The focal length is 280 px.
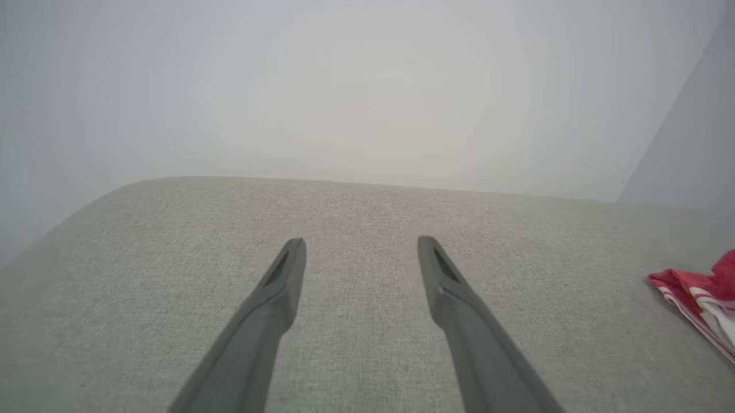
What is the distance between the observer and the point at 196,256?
0.862 ft

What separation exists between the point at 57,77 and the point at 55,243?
0.391 m

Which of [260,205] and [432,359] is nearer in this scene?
[432,359]

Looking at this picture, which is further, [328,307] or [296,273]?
[328,307]

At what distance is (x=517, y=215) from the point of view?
357mm

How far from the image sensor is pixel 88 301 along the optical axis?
0.707ft

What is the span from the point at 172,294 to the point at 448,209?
0.304 m

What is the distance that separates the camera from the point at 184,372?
0.172 m

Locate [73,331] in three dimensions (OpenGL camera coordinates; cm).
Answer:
(-21.3, -9.9, -19.2)

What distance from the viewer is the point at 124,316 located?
20.4cm

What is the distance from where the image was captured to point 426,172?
1.994 ft

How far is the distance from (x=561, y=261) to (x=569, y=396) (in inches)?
5.55

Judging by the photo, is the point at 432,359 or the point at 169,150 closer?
the point at 432,359

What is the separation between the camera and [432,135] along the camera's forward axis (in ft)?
1.858

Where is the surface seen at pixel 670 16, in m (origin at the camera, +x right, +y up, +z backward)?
(0.553, 0.327, -0.475)

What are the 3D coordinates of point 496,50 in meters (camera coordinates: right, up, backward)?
(0.233, 0.261, -0.492)

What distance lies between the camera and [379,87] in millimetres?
515

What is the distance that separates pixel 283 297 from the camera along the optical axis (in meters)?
0.077

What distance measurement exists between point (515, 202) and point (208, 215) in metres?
0.406

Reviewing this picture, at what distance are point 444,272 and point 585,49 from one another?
63.2 centimetres

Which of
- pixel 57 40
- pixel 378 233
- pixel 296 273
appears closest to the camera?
pixel 296 273

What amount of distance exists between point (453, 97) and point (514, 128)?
0.499ft

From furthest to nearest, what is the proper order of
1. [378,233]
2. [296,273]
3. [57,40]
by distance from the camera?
[57,40] → [378,233] → [296,273]
